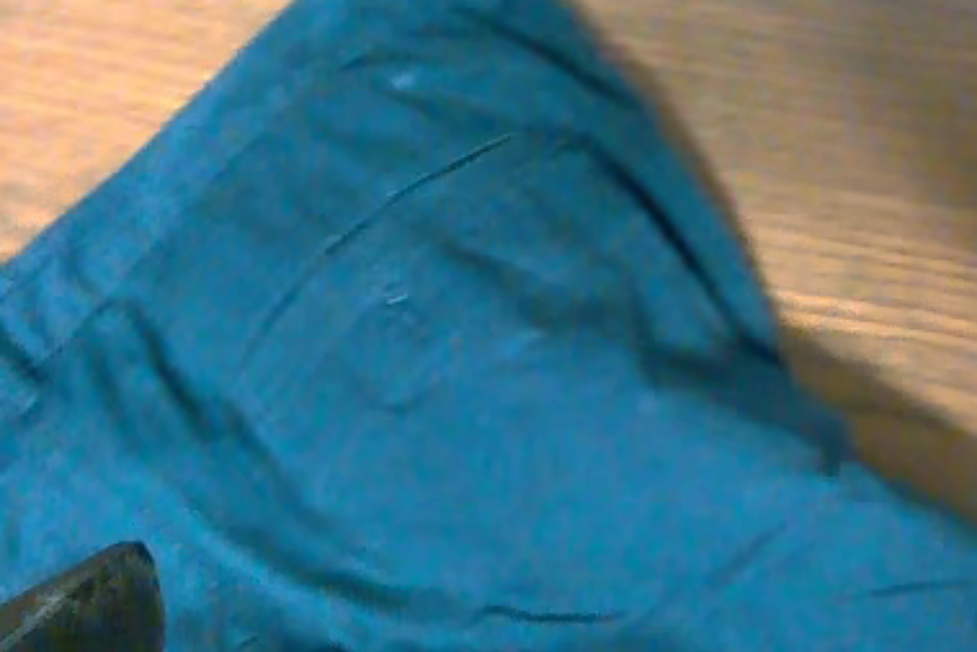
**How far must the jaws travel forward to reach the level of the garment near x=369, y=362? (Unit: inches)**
5.8

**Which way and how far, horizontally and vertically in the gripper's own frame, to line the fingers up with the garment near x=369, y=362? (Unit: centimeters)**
5.9 to the left, 4.8 down

